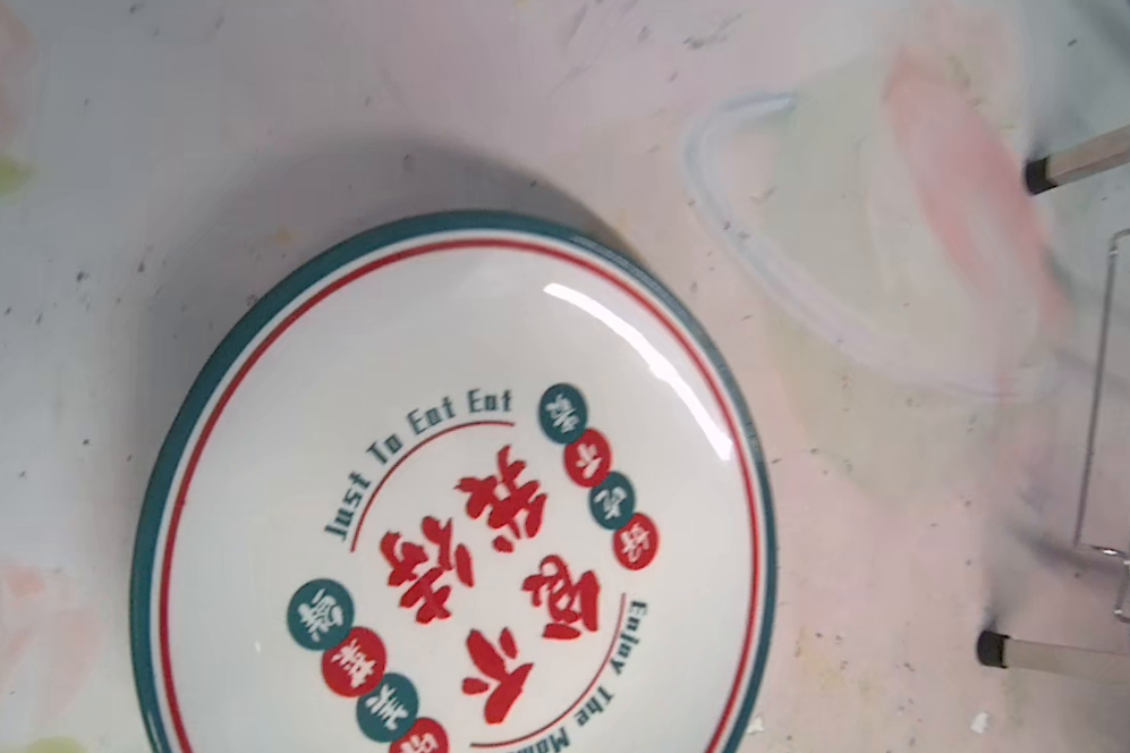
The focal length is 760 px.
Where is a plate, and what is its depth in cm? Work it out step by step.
Location: (450, 584)
Edges: (133, 587), (773, 587)
Size in the image = 773 - 133 = 640 px
Physical size ≈ 20.1 cm
Distance = focal length × physical size / size in the image = 760 × 20.1 / 640 = 23.9 cm
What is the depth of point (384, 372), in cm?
22.2
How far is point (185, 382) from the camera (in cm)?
20.3
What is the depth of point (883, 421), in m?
0.337
